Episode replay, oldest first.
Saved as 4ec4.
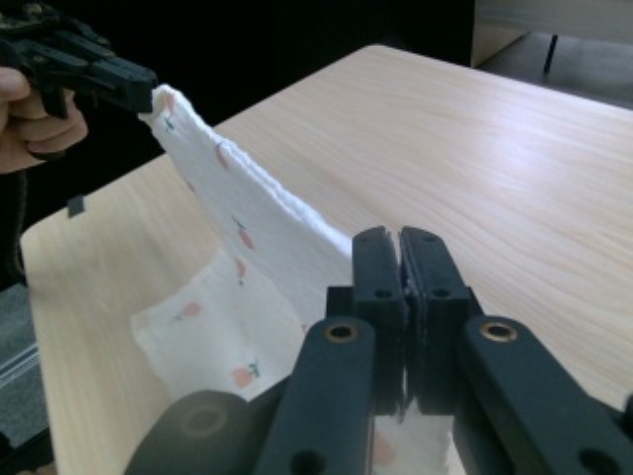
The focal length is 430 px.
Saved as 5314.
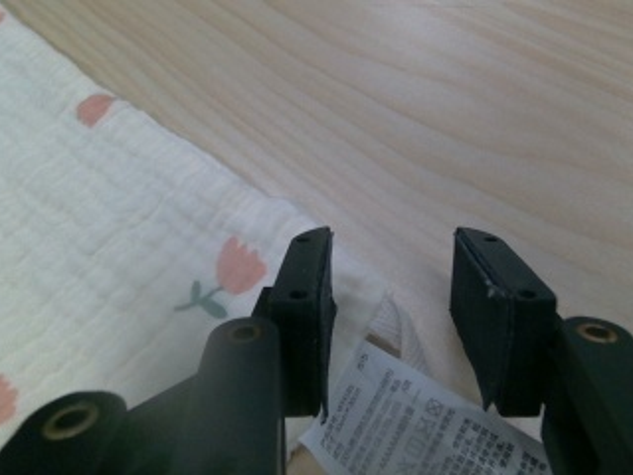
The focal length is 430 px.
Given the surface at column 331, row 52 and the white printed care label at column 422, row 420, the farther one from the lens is the surface at column 331, row 52.
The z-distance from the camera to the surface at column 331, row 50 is 169mm.
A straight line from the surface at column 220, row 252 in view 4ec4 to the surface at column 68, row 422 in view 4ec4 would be 185mm long.
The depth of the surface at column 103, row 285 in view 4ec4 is 459mm.
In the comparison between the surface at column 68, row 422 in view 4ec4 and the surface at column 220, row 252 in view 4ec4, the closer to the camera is the surface at column 68, row 422 in view 4ec4.
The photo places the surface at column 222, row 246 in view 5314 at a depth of 138mm.
